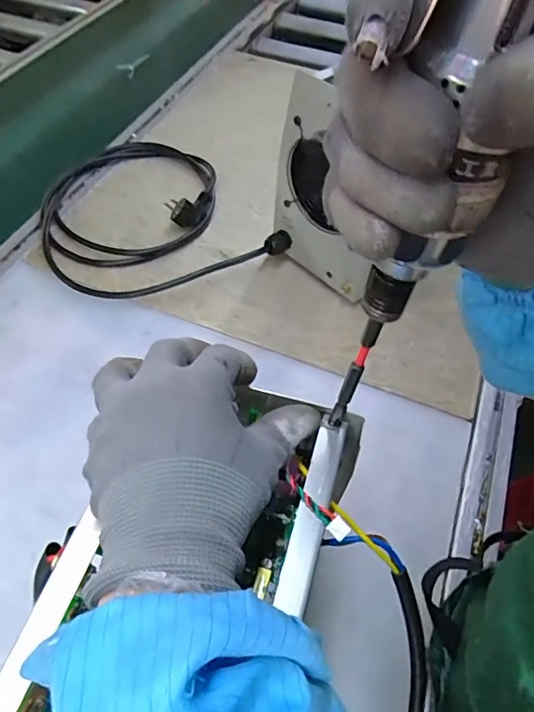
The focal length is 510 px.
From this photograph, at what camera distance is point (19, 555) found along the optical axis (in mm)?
456

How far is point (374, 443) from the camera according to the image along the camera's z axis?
559mm

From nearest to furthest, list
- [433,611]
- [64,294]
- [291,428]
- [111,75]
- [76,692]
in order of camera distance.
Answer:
[76,692]
[291,428]
[433,611]
[64,294]
[111,75]

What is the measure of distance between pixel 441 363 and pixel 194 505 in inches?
18.21

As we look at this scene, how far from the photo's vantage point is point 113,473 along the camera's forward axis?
214mm

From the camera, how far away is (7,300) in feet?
2.086

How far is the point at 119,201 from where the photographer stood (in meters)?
0.771

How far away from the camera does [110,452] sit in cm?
22.0

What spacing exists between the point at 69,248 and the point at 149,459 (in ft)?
1.853

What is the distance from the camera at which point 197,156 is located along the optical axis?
0.832 m

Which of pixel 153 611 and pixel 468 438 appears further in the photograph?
pixel 468 438

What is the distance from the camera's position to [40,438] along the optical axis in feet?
1.713

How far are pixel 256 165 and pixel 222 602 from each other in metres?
0.799

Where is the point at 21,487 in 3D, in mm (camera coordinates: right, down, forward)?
(-241, 129, 491)

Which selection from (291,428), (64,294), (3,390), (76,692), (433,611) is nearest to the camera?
(76,692)

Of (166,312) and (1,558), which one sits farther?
(166,312)

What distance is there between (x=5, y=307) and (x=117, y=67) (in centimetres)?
64.1

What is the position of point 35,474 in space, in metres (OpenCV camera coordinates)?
(-0.231, 0.118, 0.498)

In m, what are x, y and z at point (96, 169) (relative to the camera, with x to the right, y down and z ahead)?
(-0.272, -0.297, 0.809)

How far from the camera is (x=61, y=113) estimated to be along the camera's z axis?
928mm

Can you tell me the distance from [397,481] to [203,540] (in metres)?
0.393

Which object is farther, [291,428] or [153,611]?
[291,428]

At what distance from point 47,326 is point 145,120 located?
1.642 ft
